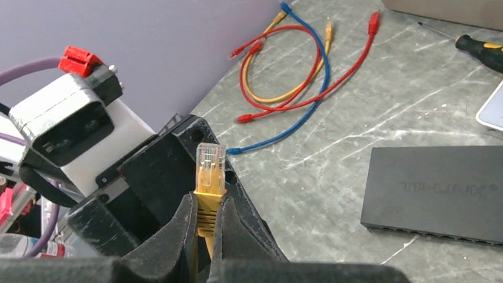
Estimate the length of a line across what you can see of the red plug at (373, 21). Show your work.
Physical size ~ 4.3 cm
Endpoints: (372, 35), (375, 9)
Size in pixels = sqrt((375 - 372)**2 + (35 - 9)**2) = 26 px
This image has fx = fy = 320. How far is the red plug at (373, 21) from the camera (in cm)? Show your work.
Distance from the camera = focal length * physical size / size in pixels = 320 * 4.3 / 26 = 52.9 cm
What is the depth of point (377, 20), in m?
0.505
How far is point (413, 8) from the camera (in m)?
0.455
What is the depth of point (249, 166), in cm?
56.9
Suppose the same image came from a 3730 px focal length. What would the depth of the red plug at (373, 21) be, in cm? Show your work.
Distance from the camera = focal length * physical size / size in pixels = 3730 * 4.3 / 26 = 616.9 cm
